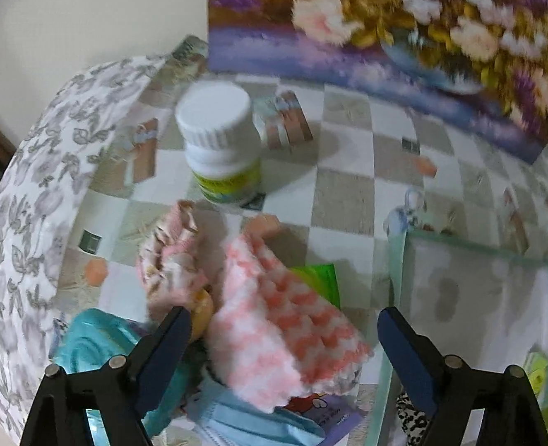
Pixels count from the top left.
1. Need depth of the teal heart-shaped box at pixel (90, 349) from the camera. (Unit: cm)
9.9
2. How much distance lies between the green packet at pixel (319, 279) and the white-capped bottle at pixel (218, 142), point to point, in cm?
11.8
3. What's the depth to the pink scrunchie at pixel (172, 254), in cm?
18.2
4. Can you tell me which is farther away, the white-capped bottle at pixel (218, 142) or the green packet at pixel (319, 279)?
green packet
